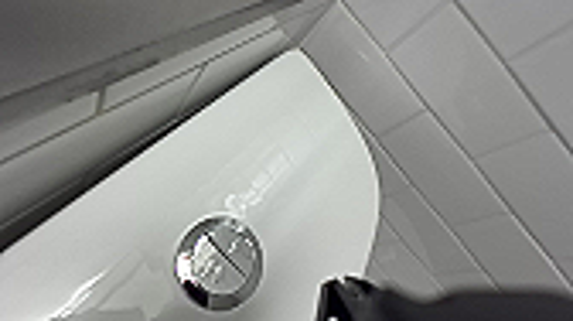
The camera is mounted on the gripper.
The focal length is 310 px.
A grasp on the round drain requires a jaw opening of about 5.8 cm.
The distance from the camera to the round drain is 20.7 cm.
